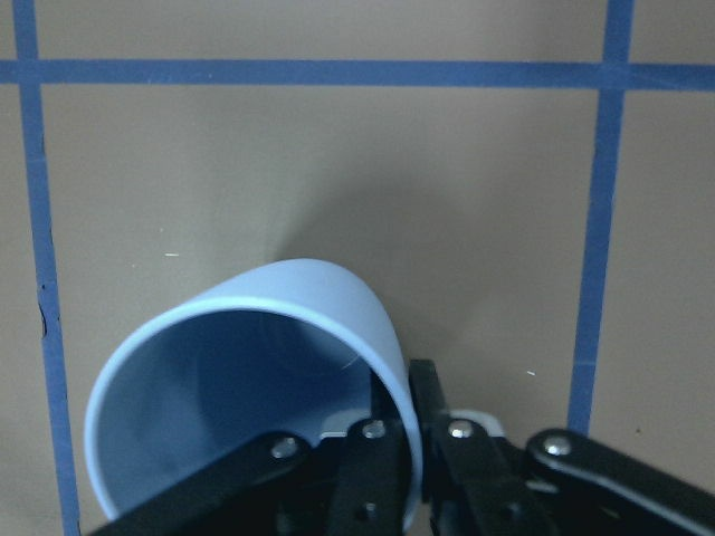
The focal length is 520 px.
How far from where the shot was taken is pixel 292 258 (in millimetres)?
224

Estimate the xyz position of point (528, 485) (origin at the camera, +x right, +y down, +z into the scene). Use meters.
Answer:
(0.027, 0.036, 0.086)

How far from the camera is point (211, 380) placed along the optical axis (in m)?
0.181

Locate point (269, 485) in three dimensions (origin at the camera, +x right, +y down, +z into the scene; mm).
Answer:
(-19, 43, 102)

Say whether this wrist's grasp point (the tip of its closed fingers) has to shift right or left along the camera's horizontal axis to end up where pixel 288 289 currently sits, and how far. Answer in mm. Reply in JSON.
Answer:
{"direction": "left", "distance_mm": 33}

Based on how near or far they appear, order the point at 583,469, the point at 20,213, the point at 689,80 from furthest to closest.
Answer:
the point at 20,213, the point at 689,80, the point at 583,469

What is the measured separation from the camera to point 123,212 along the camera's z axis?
22.6cm

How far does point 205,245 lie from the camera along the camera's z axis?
226 millimetres

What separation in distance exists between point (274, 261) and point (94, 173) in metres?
0.086

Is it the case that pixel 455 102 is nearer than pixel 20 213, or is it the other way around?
pixel 455 102

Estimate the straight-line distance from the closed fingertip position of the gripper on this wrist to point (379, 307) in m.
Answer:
0.053

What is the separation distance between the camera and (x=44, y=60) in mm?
217

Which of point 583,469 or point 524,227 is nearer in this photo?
point 583,469

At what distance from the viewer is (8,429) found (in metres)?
0.252

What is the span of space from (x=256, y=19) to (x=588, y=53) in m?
0.130

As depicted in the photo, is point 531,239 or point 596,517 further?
point 531,239

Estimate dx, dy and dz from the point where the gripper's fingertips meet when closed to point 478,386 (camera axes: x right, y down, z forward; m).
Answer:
(0.038, 0.014, 0.069)

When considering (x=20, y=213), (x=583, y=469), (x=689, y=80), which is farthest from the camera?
(x=20, y=213)

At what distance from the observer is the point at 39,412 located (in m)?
0.249

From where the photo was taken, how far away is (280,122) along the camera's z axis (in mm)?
214

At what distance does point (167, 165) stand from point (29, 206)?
0.067m

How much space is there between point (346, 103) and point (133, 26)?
92 millimetres

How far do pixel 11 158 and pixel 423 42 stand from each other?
182 millimetres

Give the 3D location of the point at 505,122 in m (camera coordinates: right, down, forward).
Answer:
(0.055, -0.057, 0.207)

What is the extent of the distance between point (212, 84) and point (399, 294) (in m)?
0.116

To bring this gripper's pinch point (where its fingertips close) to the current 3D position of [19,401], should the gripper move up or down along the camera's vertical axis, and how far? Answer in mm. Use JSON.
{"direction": "down", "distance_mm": 26}

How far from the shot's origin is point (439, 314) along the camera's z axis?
22.3 cm
